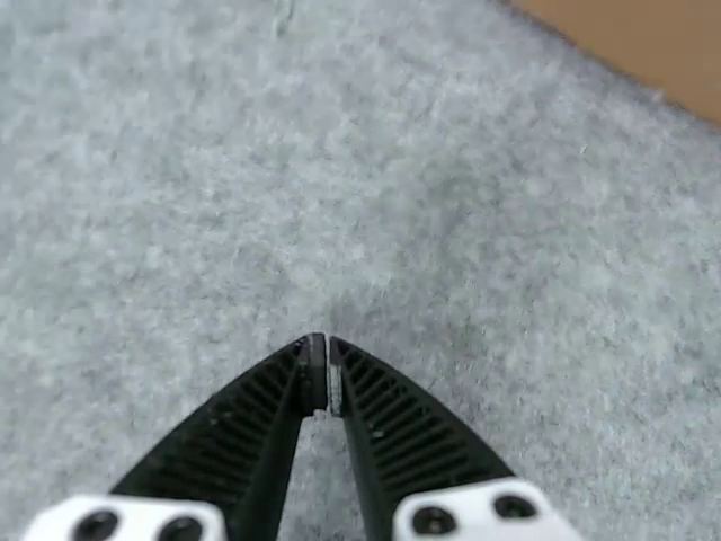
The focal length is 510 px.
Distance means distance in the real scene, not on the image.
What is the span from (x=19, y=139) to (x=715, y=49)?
0.860 ft

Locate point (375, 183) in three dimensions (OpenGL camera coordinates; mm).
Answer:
(10, 30, -189)

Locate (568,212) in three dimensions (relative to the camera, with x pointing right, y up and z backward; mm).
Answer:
(85, 20, -199)

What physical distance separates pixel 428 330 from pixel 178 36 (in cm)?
13.9

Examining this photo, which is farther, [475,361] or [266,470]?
[475,361]

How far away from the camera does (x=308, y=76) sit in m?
0.194

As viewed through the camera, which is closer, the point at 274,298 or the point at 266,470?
the point at 266,470

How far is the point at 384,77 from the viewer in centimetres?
19.9

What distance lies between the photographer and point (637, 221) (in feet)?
0.671

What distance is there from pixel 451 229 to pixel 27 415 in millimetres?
149

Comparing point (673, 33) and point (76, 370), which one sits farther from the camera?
point (673, 33)

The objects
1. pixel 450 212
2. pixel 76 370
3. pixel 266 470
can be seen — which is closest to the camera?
pixel 266 470

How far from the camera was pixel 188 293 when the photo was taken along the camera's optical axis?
168mm

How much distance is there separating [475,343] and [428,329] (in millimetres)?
18

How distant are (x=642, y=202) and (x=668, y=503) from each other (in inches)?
4.44

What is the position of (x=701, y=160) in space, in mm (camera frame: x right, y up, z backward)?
(151, 45, -219)

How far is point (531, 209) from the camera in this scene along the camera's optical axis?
0.197 m

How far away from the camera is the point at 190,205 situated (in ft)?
0.572

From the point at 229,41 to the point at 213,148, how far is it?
0.142ft

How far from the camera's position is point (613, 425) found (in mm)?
183

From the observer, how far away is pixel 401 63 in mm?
202

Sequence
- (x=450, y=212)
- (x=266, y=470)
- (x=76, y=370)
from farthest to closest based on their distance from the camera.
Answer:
(x=450, y=212) > (x=76, y=370) > (x=266, y=470)

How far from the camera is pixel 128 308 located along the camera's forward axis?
0.163 meters
